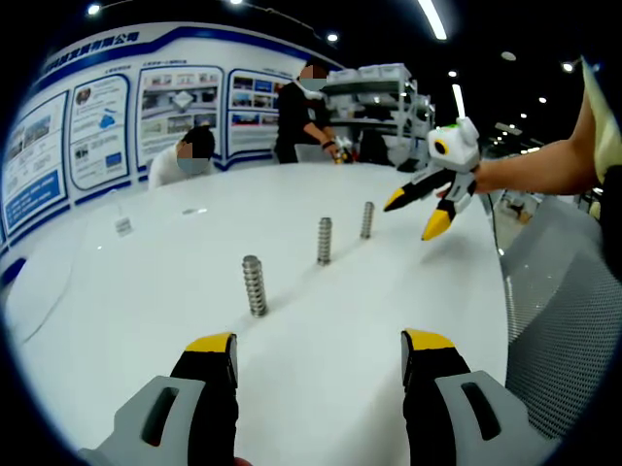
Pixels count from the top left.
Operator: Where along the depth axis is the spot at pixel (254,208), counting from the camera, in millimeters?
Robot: roughly 444 mm
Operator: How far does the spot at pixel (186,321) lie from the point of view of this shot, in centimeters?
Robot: roughly 15.4 cm
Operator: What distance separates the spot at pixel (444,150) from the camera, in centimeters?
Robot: roughly 24.1 cm
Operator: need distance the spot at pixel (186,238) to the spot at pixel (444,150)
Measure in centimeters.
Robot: roughly 43.6 cm
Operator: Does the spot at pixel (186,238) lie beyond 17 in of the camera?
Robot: no
